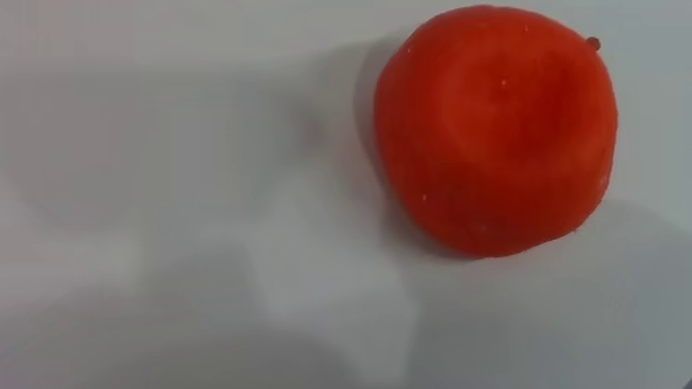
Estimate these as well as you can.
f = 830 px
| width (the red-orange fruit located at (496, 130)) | 7.7 cm |
